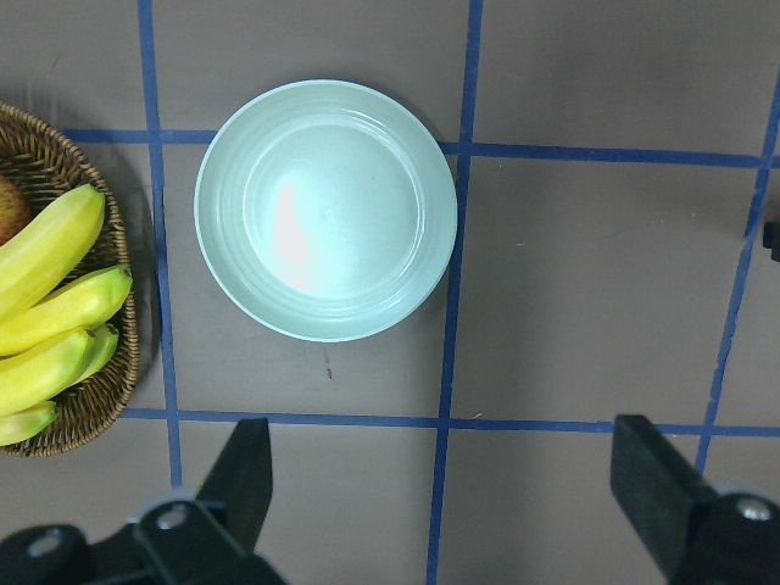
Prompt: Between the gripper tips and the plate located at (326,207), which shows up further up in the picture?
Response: The plate located at (326,207)

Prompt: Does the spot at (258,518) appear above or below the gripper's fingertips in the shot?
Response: Below

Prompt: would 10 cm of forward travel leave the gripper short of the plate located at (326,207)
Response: Yes

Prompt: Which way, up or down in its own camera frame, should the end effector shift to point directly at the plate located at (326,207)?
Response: Up

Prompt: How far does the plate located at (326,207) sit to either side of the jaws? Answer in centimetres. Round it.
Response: 8 cm to the left

